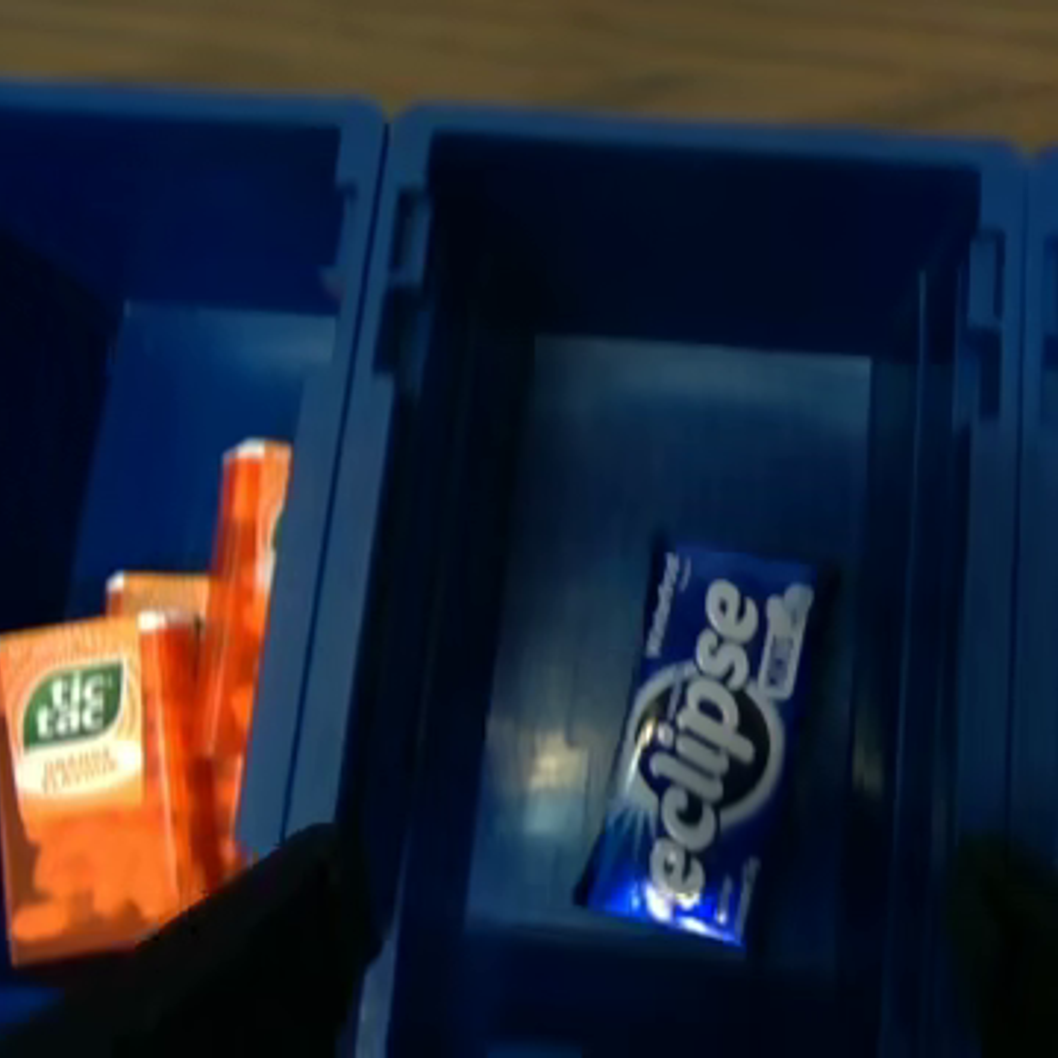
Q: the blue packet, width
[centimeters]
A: I'd put it at 3.1cm.
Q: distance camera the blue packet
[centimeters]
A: Roughly 18.2cm from the viewpoint.
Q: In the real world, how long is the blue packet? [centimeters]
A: Somewhere around 7.2cm.
